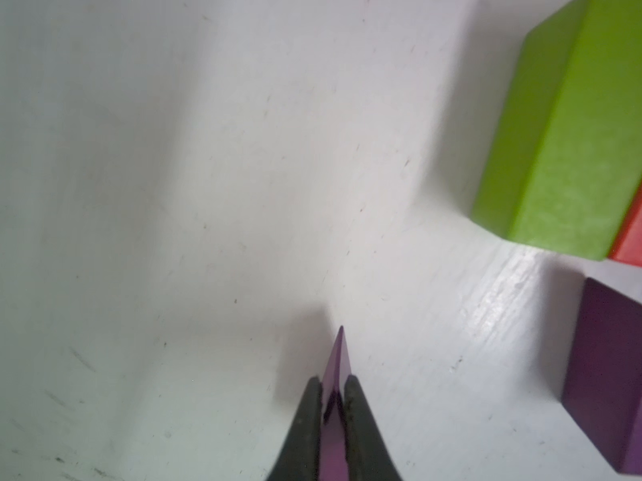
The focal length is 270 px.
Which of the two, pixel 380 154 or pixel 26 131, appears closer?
pixel 380 154

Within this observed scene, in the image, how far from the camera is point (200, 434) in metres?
0.157

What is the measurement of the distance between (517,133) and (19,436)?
1.011 feet

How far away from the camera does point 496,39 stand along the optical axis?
87 millimetres

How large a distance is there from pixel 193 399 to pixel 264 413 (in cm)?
3.9

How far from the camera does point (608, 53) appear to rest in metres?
0.061

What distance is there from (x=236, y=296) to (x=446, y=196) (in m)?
0.101

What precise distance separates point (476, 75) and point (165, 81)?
118mm

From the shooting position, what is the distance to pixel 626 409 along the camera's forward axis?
88 mm

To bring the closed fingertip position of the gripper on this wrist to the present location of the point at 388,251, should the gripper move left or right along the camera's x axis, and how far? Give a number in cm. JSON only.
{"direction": "right", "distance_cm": 2.3}

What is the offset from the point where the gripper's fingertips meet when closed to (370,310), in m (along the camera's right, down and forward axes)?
(0.017, -0.020, 0.024)

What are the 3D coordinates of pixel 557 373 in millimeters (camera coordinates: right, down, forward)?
(103, 54, 113)

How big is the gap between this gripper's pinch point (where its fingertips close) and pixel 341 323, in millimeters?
32

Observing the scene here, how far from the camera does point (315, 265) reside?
0.119 metres

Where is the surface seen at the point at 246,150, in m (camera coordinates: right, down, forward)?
(-0.030, -0.035, 0.112)

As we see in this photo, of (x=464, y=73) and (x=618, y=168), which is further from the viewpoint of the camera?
(x=464, y=73)

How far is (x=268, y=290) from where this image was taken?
0.126m

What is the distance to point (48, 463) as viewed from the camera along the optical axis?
185 mm

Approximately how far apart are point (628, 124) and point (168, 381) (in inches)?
8.14

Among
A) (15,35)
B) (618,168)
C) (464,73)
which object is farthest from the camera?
(15,35)

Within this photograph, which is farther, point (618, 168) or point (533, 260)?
point (533, 260)

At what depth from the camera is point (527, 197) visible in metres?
0.073

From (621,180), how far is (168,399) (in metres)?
0.208

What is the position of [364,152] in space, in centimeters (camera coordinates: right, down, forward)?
(1.7, -3.2, 10.3)

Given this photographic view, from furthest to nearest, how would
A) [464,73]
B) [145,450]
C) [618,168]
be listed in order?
[145,450] > [464,73] > [618,168]

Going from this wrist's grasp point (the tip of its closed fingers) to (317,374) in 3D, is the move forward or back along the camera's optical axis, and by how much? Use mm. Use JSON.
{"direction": "forward", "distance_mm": 38}

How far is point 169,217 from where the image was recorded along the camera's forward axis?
126 mm
